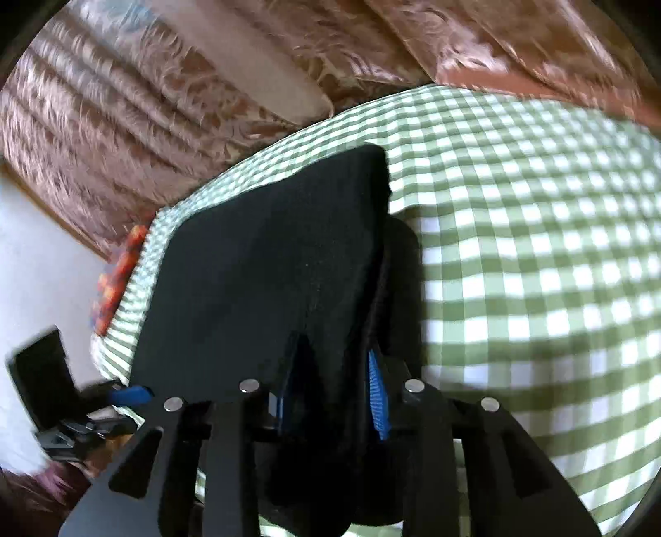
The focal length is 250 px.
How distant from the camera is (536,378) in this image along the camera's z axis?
96 millimetres

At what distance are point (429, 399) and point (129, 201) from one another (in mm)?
953

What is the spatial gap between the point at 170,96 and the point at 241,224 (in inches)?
14.64

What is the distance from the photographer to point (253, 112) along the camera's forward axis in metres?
0.386

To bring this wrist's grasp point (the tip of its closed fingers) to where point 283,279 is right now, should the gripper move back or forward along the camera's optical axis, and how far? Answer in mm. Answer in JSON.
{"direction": "forward", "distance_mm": 28}

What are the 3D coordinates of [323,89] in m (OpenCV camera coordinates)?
(-0.011, -0.302, 0.326)

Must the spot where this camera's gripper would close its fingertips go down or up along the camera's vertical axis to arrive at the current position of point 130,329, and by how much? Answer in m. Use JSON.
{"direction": "down", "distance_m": 0.080}

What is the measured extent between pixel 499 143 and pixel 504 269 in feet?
0.474

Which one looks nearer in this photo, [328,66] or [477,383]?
[477,383]

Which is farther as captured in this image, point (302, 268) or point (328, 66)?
point (328, 66)

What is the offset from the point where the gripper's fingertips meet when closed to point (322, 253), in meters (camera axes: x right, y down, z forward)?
(-0.006, -0.050, 0.018)

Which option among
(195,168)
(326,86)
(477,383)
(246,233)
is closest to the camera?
(477,383)

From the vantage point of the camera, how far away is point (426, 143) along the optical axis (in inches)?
9.05

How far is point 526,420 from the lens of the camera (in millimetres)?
88

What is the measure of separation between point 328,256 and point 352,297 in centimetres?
3.1

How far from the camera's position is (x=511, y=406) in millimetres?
96

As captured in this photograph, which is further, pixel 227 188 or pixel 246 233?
pixel 227 188

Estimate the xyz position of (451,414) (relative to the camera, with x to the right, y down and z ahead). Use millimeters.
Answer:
(38, 43, 65)

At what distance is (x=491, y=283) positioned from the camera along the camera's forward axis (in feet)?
0.449

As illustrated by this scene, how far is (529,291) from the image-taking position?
12.0 centimetres

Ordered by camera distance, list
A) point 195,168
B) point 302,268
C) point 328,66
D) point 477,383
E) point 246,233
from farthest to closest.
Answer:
point 195,168, point 328,66, point 246,233, point 302,268, point 477,383

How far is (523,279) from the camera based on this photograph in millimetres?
126

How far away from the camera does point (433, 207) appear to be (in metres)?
0.187

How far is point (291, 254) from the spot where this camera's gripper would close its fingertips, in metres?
0.065

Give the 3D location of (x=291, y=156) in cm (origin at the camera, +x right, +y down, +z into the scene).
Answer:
(-6.0, -18.6, 35.8)

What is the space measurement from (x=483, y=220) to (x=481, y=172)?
5.6cm

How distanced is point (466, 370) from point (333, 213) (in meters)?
0.122
